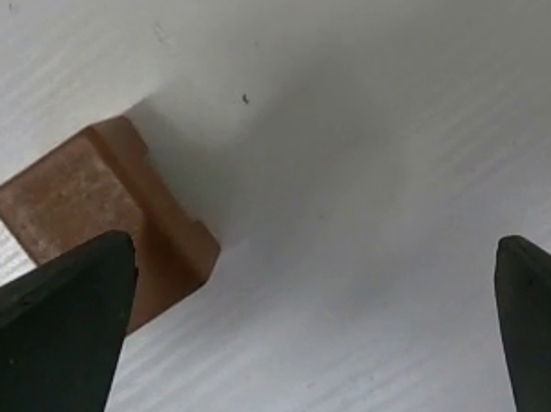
Q1. how far point (x=404, y=294) from the cube at (x=95, y=205)
a. 182 mm
b. 83 mm
c. 38 mm
A1. b. 83 mm

Q2. Is the cube at (x=95, y=205) more distant from the camera than 110 mm?
a. No
b. Yes
A2. b. Yes

Q3. Point (x=404, y=294) — depth?
a. 193 mm
b. 99 mm
A3. a. 193 mm

Q4. Point (x=458, y=115) from point (x=466, y=405), distance?
a. 162 mm
b. 40 mm
c. 81 mm
A4. c. 81 mm

Q5. Quick one: depth of point (x=298, y=26)?
a. 180 mm
b. 266 mm
A5. a. 180 mm

Q6. Looking at this photo, what's the depth of point (x=444, y=360)?
a. 100 mm
b. 196 mm
A6. b. 196 mm

